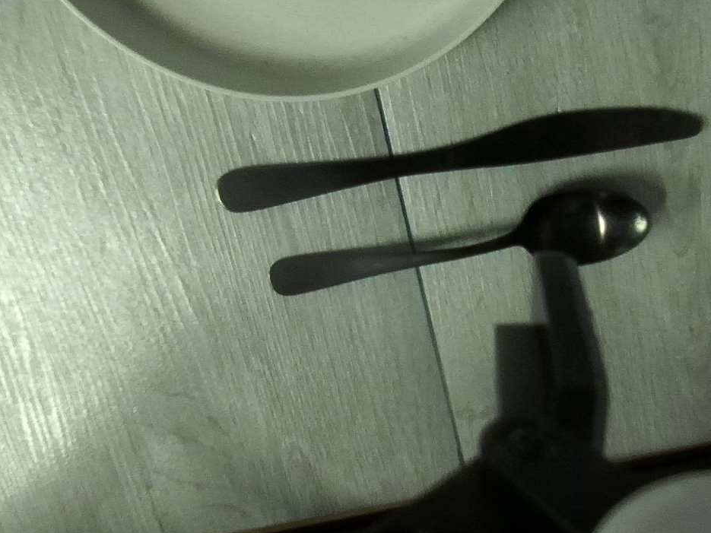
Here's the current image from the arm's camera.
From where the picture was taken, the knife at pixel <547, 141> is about 39.9 cm away.
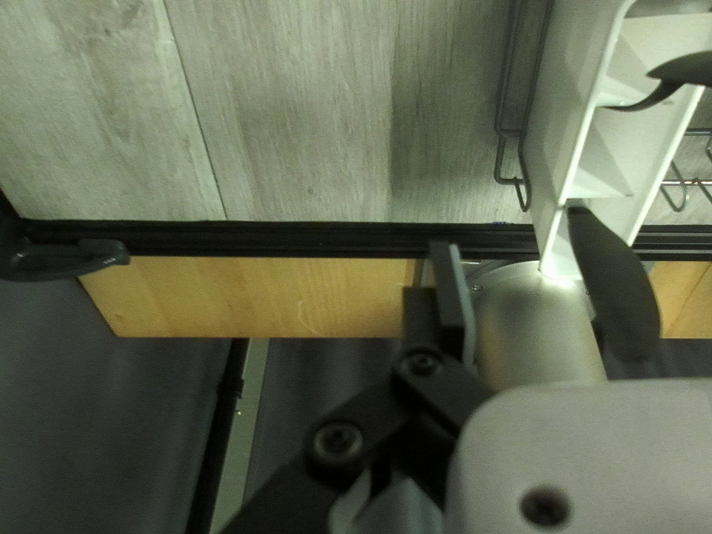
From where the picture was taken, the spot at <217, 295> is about 48.4 cm away.
